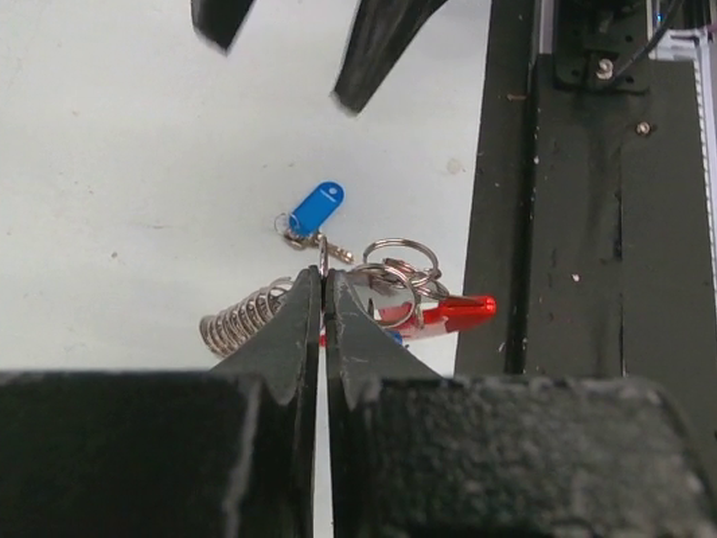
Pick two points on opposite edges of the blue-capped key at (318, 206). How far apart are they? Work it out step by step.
True size ~ 4.9 cm
Opposite edges: (292, 233), (340, 185)
Apparent size = sqrt((340 - 292)**2 + (233 - 185)**2) = 68 px
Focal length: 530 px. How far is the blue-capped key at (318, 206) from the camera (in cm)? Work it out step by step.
Depth = focal length * true size / apparent size = 530 * 4.9 / 68 = 38.2 cm
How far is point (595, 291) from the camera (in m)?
0.347
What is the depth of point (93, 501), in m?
0.030
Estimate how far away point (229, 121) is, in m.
0.415
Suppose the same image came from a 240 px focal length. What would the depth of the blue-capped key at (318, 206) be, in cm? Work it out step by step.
Depth = focal length * true size / apparent size = 240 * 4.9 / 68 = 17.3 cm
